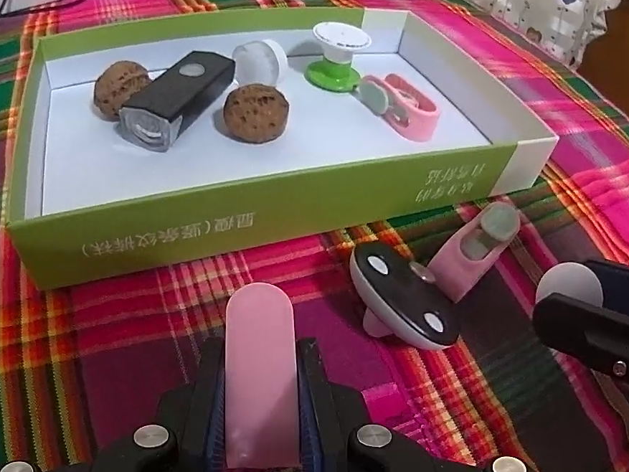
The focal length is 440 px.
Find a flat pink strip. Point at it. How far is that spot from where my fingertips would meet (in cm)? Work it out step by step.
Where the fingertips would meet: at (258, 353), depth ≈ 13.1 cm
Flat pink strip: at (260, 368), depth ≈ 10.5 cm
Forward = object depth - fingertip depth = 10.5 - 13.1 = -2.6 cm
Right of the fingertips ≈ 0.1 cm
Down from the fingertips ≈ -0.3 cm
Distance = √(forward² + right² + down²) = √((-2.6)² + 0.1² + (-0.3)²) = 2.6 cm
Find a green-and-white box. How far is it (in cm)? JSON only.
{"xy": [188, 239], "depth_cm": 14.8}
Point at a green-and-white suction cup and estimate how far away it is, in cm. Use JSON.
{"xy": [336, 59], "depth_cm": 23.2}
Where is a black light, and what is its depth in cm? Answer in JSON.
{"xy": [174, 99], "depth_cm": 18.8}
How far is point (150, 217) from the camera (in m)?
0.134
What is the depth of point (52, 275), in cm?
13.9
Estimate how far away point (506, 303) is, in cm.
15.7
